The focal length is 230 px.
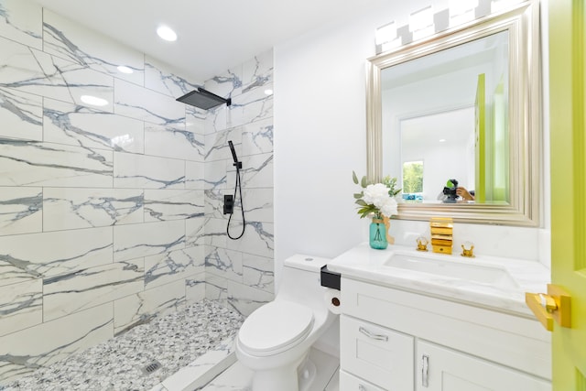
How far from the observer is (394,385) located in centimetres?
92

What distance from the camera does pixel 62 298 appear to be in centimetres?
158

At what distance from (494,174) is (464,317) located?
0.78m

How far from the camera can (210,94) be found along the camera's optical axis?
201cm

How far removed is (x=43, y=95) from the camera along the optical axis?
1521 mm

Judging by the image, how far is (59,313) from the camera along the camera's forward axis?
1570 mm

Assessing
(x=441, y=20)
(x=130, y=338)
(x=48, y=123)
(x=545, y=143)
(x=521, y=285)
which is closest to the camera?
(x=521, y=285)

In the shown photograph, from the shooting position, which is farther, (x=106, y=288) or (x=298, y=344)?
(x=106, y=288)

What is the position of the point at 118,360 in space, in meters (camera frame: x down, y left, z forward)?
(1.13, 1.19, 1.58)

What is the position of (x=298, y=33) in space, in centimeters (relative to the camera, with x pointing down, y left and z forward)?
(-124, -5, 178)

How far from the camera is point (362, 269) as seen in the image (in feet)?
3.28

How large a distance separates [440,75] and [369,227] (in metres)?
0.95

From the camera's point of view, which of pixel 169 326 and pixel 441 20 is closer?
pixel 441 20

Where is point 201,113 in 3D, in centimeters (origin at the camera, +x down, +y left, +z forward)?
(-87, 97, 246)

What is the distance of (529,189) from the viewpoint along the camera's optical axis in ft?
3.43

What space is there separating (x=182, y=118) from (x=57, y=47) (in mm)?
918

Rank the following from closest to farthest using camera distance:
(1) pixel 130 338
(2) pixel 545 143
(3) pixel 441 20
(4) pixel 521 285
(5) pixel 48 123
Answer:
1. (4) pixel 521 285
2. (2) pixel 545 143
3. (3) pixel 441 20
4. (5) pixel 48 123
5. (1) pixel 130 338

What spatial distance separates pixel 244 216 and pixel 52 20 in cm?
189

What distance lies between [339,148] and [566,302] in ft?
4.23

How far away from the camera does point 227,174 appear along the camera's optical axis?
7.43ft

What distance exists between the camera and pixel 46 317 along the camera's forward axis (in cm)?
152

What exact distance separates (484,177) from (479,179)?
1.1 inches

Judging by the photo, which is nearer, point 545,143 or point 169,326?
point 545,143
